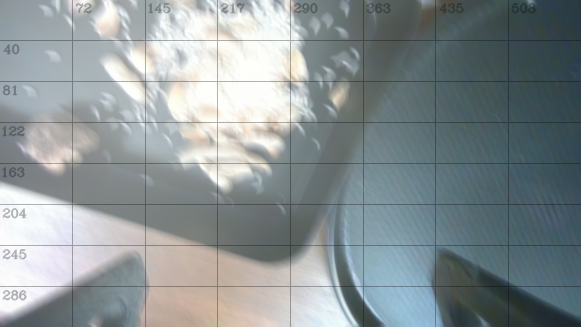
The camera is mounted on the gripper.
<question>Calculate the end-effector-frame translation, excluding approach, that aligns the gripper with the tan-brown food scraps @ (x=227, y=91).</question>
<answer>left: 4.0 centimetres, up: 3.2 centimetres</answer>
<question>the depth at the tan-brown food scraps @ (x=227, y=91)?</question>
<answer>roughly 18.6 centimetres</answer>
